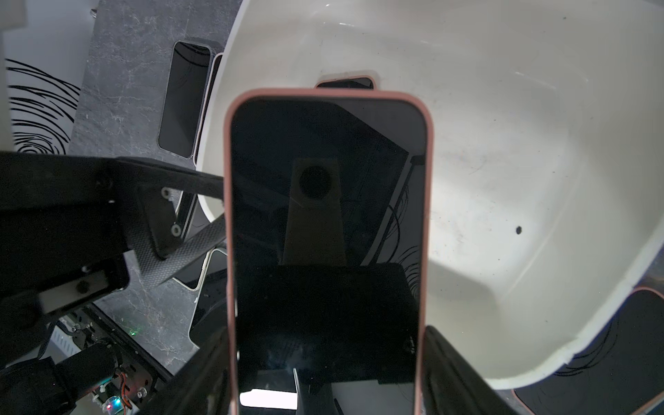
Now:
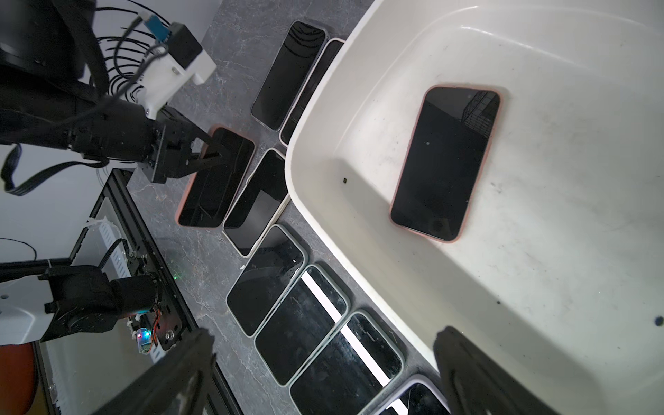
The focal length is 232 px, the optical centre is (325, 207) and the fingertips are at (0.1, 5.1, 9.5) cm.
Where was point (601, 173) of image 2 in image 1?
[458, 128]
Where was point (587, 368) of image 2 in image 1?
[483, 282]
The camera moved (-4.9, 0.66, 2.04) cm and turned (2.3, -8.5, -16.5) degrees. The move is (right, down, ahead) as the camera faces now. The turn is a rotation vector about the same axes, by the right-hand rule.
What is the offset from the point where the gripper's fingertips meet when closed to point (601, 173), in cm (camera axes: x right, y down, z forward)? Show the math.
In image 1: (458, 128)
Lens distortion: small
With the camera's turn undone = (458, 128) rotated by (-2.3, 8.5, 16.5) degrees = (525, 180)
Shift in x = 525 − 601 = -76 px
Pixels from centre = 525 − 325 = 200 px
Depth = (focal length × move right − pixels from centre × move ahead) / shift = (232 × (-4.9) − 200 × 2.04) / (-76) = (-1136.8 − 408) / (-76) = -1544.8 / (-76) = 20.3 cm
Right of the camera ≈ 24.2 cm
Down from the camera ≈ -2.8 cm
Offset = (right, down, depth) − fingertips = (24.2, -2.8, 20.3) − (0.1, 5.1, 9.5) = (24.1, -7.9, 10.8) cm
Between the fingers? no
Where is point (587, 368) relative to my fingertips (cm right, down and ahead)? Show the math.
In image 1: (483, 282)
Lens distortion: small
With the camera's turn undone = (483, 282) rotated by (-2.3, 8.5, 16.5) degrees = (508, 355)
Shift in x = 508 − 587 = -79 px
Pixels from centre = 508 − 325 = 183 px
Depth = (focal length × move right − pixels from centre × move ahead) / shift = (232 × (-4.9) − 183 × 2.04) / (-79) = (-1136.8 − 373.32) / (-79) = -1510.12 / (-79) = 19.1 cm
Right of the camera ≈ 21.6 cm
Down from the camera ≈ 12.4 cm
Offset = (right, down, depth) − fingertips = (21.6, 12.4, 19.1) − (0.1, 5.1, 9.5) = (21.5, 7.3, 9.6) cm
Between the fingers? no
